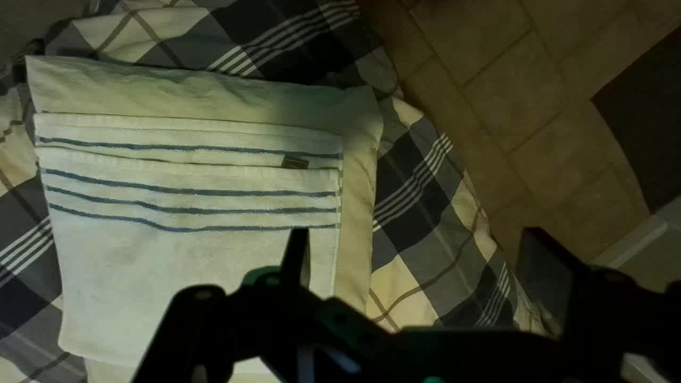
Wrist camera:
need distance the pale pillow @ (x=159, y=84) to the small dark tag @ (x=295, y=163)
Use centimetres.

Best guess: 19.2 centimetres.

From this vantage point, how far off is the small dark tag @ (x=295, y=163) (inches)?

The camera is 19.4 inches from the small dark tag @ (x=295, y=163).

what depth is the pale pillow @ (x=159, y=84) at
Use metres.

It's roughly 0.481 metres from the lens.

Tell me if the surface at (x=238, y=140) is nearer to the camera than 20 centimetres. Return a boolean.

false

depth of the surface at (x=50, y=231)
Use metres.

Close to 0.553 metres.

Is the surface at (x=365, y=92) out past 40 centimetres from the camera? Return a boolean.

true

